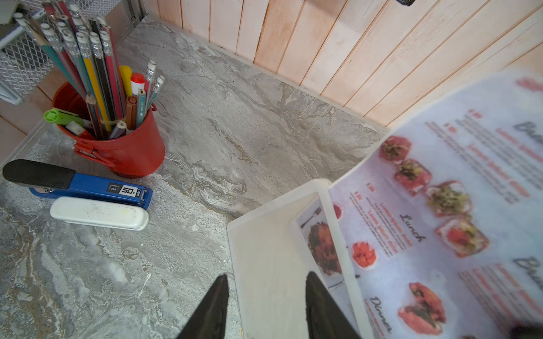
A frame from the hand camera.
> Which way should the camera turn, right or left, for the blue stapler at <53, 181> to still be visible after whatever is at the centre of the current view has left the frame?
left
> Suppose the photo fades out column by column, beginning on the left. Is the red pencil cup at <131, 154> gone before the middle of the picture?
yes
